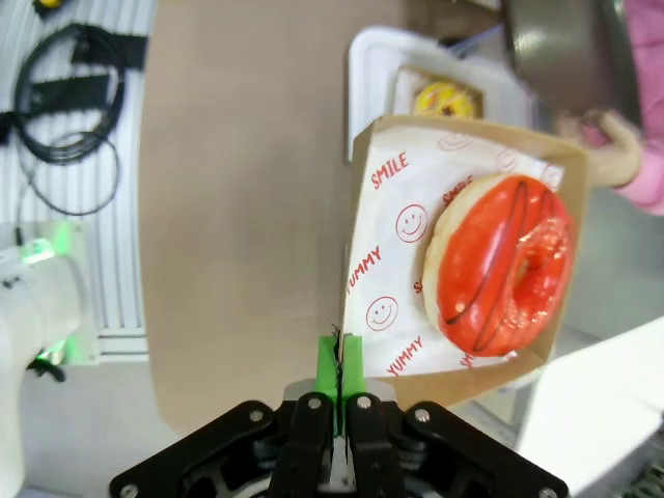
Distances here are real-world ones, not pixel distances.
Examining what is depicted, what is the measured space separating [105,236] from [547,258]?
584 millimetres

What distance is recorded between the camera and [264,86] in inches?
16.52

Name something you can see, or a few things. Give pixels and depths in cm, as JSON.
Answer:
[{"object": "red donut", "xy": [505, 265], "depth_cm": 15.3}]

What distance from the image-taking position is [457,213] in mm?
155

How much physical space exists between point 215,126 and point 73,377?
4.161 ft

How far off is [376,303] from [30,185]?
0.592 m

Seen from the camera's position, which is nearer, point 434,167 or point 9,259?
point 434,167

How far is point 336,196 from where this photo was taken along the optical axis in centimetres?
46.9

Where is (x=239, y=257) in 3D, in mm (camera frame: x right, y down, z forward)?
(-113, 1, 444)

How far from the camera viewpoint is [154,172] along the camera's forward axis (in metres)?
0.396

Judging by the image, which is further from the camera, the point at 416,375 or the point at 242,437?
the point at 416,375

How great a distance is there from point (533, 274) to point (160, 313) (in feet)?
1.332

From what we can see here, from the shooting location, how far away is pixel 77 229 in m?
0.487

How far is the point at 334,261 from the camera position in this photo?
18.97 inches

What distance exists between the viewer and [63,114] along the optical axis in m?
0.455

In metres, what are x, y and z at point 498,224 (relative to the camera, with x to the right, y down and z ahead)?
(0.070, -0.014, 0.147)

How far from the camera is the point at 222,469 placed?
85 millimetres

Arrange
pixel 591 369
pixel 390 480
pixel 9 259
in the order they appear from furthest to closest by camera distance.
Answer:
pixel 591 369 → pixel 9 259 → pixel 390 480
